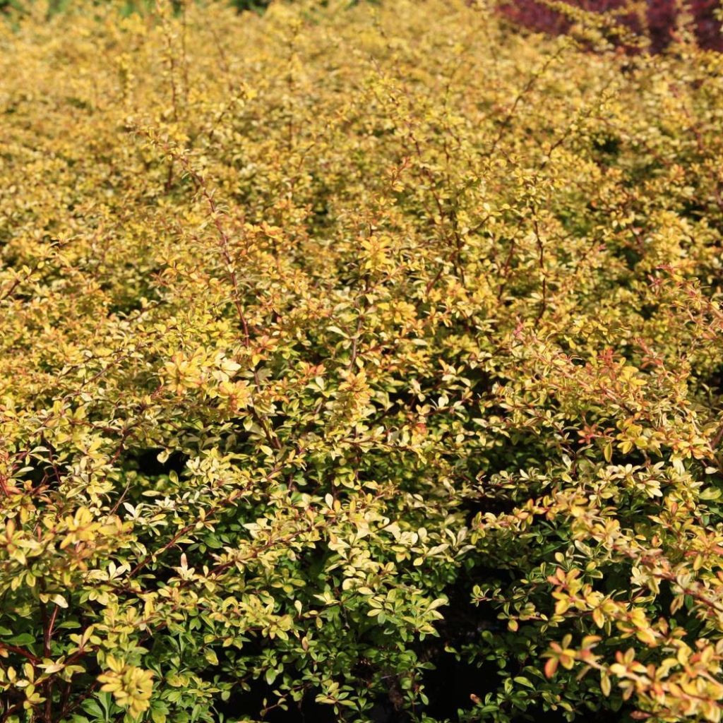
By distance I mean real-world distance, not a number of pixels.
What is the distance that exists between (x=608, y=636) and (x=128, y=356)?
1.78 meters

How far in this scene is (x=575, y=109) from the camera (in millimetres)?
4082

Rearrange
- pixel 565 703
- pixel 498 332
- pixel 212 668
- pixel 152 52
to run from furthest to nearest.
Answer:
pixel 152 52 > pixel 498 332 > pixel 212 668 > pixel 565 703

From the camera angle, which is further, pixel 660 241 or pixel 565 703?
pixel 660 241

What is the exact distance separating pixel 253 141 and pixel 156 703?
10.5ft

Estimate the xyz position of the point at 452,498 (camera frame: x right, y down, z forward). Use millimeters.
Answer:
(328, 490, 2664)

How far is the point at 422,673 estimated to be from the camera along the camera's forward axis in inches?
108

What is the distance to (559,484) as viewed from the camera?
2391 millimetres

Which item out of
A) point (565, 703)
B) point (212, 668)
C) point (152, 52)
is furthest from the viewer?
point (152, 52)

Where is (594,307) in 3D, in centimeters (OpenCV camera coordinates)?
(103, -24, 330)

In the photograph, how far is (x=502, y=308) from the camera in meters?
3.10

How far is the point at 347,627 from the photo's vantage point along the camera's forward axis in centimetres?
245

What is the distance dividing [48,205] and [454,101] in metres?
2.57

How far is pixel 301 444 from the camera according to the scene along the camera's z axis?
2387mm

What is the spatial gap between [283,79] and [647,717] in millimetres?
4056

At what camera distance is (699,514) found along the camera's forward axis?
85.1 inches

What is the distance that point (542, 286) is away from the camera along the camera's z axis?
3.12 m

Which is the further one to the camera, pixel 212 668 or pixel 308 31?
pixel 308 31

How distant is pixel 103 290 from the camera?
355 cm

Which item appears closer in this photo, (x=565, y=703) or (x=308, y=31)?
(x=565, y=703)

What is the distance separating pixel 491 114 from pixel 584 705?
333cm

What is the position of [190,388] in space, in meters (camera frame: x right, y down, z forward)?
(-0.54, 0.09, 2.34)

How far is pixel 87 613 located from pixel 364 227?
1.83m
